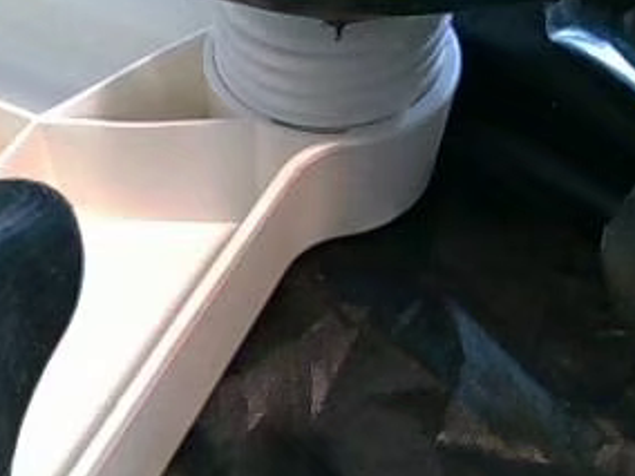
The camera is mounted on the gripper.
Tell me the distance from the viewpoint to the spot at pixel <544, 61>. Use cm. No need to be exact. About 18 cm from the camera.
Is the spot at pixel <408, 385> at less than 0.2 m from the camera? yes
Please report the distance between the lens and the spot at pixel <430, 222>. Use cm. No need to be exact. The camera is 17 cm from the spot at pixel <430, 222>.
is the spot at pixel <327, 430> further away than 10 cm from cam yes
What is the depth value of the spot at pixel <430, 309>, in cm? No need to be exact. Somewhere near 16 cm.
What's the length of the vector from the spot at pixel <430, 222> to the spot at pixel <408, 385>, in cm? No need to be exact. My estimate is 3 cm.
